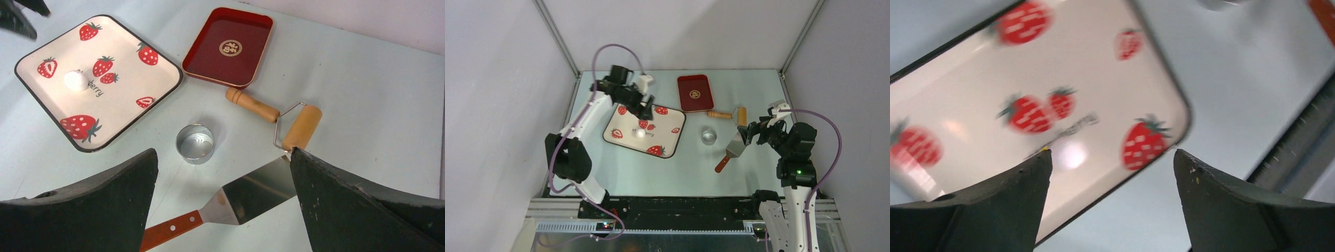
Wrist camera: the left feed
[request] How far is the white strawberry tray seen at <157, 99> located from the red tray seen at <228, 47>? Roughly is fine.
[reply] About 21 centimetres.
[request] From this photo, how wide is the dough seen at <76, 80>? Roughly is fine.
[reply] About 5 centimetres.
